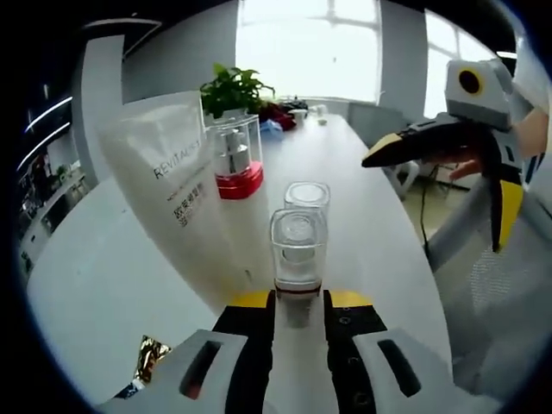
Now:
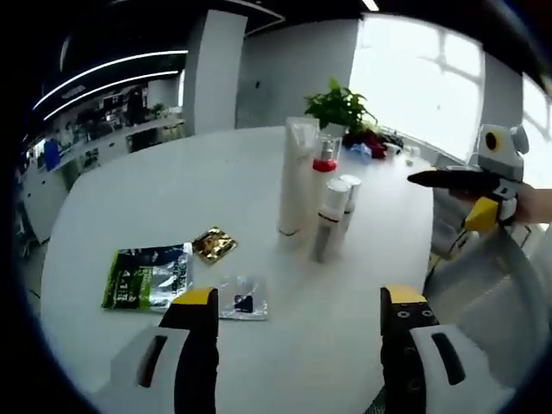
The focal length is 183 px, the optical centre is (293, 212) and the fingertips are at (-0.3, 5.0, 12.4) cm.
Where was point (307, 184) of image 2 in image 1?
[221, 227]
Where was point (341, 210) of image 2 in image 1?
[317, 267]
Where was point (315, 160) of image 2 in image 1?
[220, 180]
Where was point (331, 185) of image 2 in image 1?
[284, 236]
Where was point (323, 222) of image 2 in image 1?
[290, 297]
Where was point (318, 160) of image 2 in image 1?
[227, 177]
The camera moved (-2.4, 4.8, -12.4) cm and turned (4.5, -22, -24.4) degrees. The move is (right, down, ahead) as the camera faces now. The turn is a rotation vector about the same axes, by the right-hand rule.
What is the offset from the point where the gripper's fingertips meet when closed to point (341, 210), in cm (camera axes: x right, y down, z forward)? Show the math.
Same point in image 1: (317, 267)
Lens distortion: small
With the camera's turn undone = (317, 267) rotated by (-4.5, 22, 24.4) degrees = (362, 312)
Disparity in y = 312 - 210 = 102 px
Pixels from centre = 312 - 212 = 100 px
Depth = (focal length * move down - pixels from centre * move ahead) / disparity = (183 * 4.8 - 100 * (-12.4)) / 102 = (878.4 - (-1240)) / 102 = 2118.4 / 102 = 20.8 cm
Right of the camera = (x - centre x) * depth / focal length = (341 - 293) * 20.8 / 183 = 5.5 cm
Down from the camera = (y - centre y) * depth / focal length = (210 - 212) * 20.8 / 183 = -0.2 cm
Offset = (right, down, depth) - fingertips = (5.5, -0.2, 20.8) - (-0.3, 5.0, 12.4) = (5.8, -5.2, 8.4) cm
Between the fingers? no
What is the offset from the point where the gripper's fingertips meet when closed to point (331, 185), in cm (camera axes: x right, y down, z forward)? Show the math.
Same point in image 1: (284, 236)
Lens distortion: small
With the camera's turn undone = (284, 236) rotated by (-4.5, 22, 24.4) degrees = (342, 261)
Disparity in y = 261 - 185 = 76 px
Pixels from centre = 261 - 212 = 49 px
Depth = (focal length * move down - pixels from centre * move ahead) / disparity = (183 * 4.8 - 49 * (-12.4)) / 76 = (878.4 - (-607.6)) / 76 = 1486 / 76 = 19.6 cm
Right of the camera = (x - centre x) * depth / focal length = (331 - 293) * 19.6 / 183 = 4.1 cm
Down from the camera = (y - centre y) * depth / focal length = (185 - 212) * 19.6 / 183 = -2.9 cm
Offset = (right, down, depth) - fingertips = (4.1, -2.9, 19.6) - (-0.3, 5.0, 12.4) = (4.4, -7.9, 7.2) cm
Between the fingers? no
